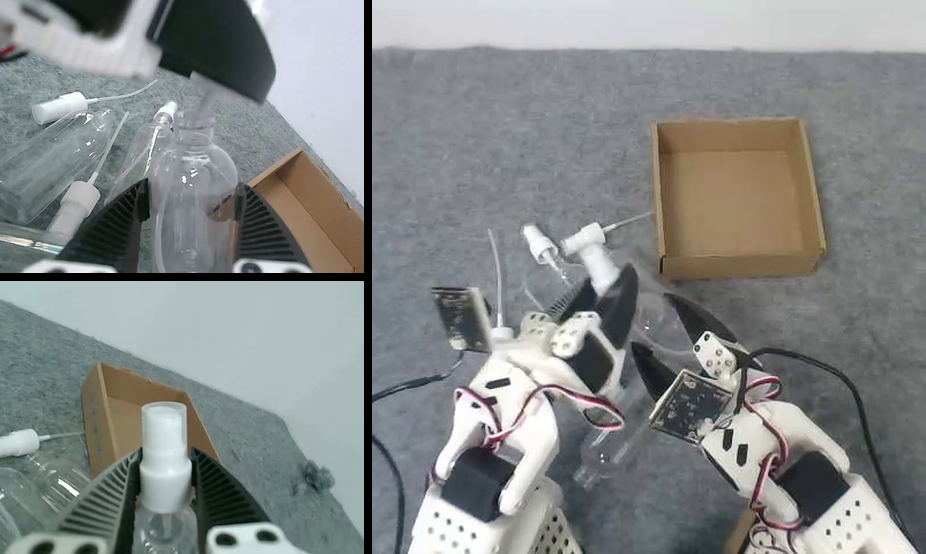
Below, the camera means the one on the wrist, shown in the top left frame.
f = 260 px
The camera depth at the spot at x=86, y=192 is 0.191 metres.
The distance of the spot at x=256, y=200 from the spot at x=195, y=217 is about 0.028 metres.
The estimated distance from the spot at x=85, y=232 to the spot at x=86, y=192 is 0.110 metres.
